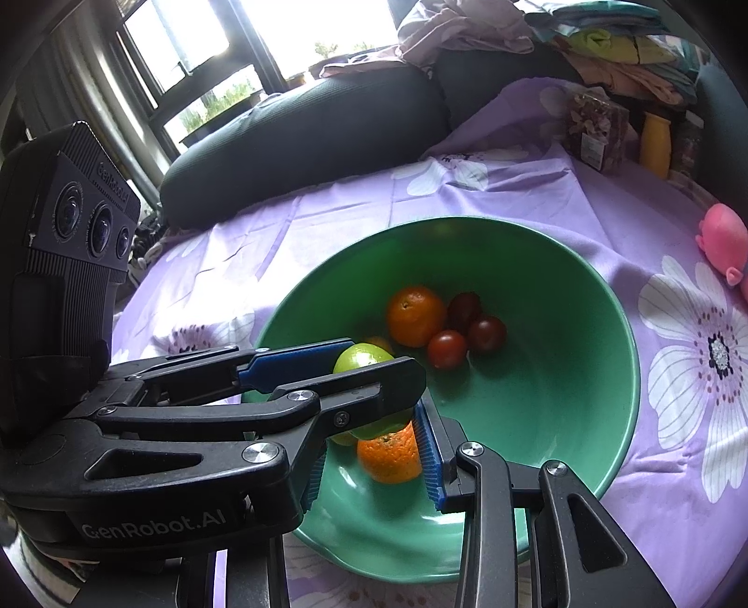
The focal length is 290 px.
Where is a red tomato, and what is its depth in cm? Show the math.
Location: (448, 347)
Endpoints: (447, 330), (447, 369)
Apparent size = 369 - 330 = 39 px
Real size ≈ 2.6 cm
Depth = focal length * real size / apparent size = 290 * 2.6 / 39 = 19.3 cm
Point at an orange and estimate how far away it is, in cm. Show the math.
Location: (416, 313)
Endpoints: (392, 337), (436, 294)
Apparent size = sqrt((436 - 392)^2 + (337 - 294)^2) = 62 px
Real size ≈ 4.2 cm
Depth = focal length * real size / apparent size = 290 * 4.2 / 62 = 19.6 cm
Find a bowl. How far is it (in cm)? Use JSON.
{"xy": [559, 391], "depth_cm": 14.4}
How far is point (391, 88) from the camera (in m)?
0.383
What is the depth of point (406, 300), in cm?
19.5
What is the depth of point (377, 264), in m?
0.203
